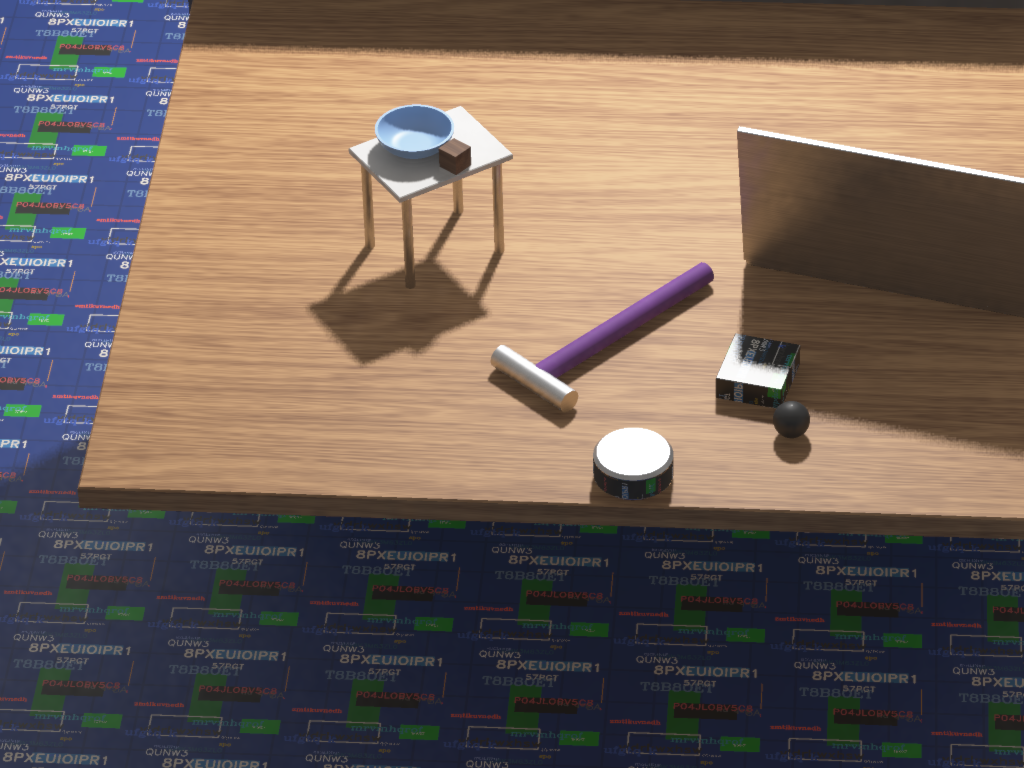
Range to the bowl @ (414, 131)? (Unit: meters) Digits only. 4.83
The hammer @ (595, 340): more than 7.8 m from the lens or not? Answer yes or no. no
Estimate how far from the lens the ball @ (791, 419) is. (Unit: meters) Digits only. 4.59
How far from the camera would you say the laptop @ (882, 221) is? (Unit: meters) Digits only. 4.73
